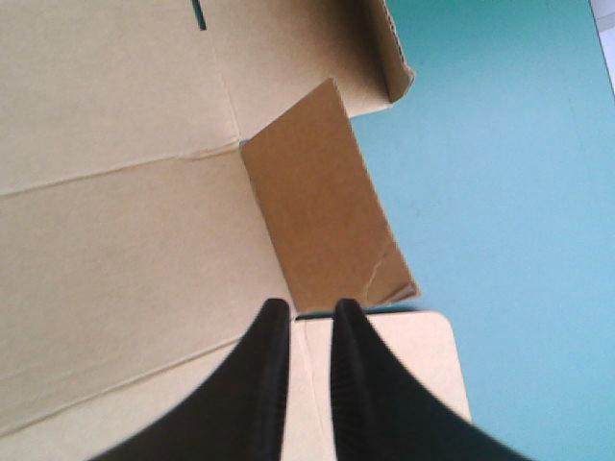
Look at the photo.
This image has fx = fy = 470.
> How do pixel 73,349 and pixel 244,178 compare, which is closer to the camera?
Pixel 73,349.
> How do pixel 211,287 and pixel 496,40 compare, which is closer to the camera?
Pixel 211,287.
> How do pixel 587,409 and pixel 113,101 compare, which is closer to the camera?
Pixel 113,101.
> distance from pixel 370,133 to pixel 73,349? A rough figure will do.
Approximately 19cm.
